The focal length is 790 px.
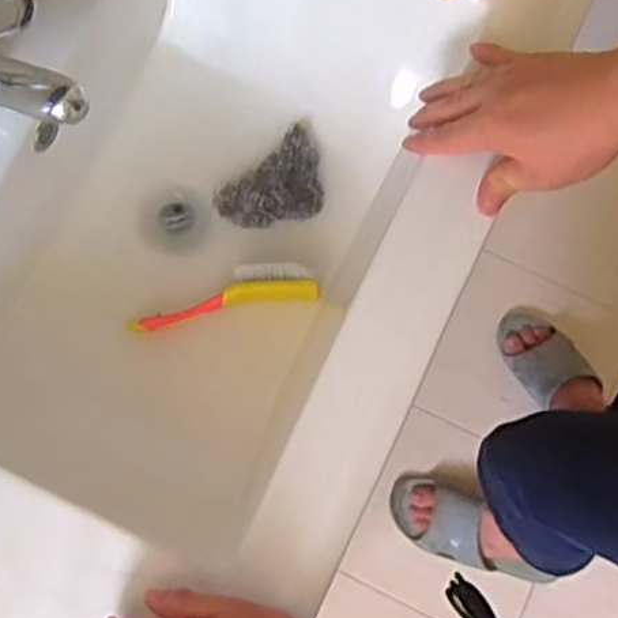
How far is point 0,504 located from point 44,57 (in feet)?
1.207

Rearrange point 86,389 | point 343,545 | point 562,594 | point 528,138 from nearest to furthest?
point 528,138 < point 343,545 < point 86,389 < point 562,594

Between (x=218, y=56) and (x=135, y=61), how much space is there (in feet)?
0.248

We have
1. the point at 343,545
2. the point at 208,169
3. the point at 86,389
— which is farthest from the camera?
the point at 208,169

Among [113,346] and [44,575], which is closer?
[44,575]

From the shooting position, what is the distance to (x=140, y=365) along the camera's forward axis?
2.238 ft

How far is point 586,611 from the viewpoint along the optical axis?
1368 millimetres

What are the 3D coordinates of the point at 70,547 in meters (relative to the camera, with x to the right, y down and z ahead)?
(-0.169, 0.168, 0.564)

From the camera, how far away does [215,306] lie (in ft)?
2.273

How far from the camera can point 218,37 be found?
698 millimetres

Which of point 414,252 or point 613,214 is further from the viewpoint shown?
point 613,214

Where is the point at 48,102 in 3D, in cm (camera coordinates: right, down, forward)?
(-17.3, -13.7, 50.9)

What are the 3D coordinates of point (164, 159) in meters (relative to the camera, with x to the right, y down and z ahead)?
(-0.134, -0.138, 0.721)

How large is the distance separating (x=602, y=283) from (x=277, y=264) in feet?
3.004

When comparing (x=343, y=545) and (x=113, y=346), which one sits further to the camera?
(x=113, y=346)

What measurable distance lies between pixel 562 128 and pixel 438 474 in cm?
95.9

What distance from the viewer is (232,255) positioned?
2.337 feet

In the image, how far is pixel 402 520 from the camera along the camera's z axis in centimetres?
137.1

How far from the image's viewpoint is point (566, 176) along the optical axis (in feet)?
1.688

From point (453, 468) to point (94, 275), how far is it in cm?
86.0

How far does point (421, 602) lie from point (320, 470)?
2.875 feet

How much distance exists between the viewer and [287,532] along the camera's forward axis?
0.569 meters

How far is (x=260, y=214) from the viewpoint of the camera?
2.328 feet
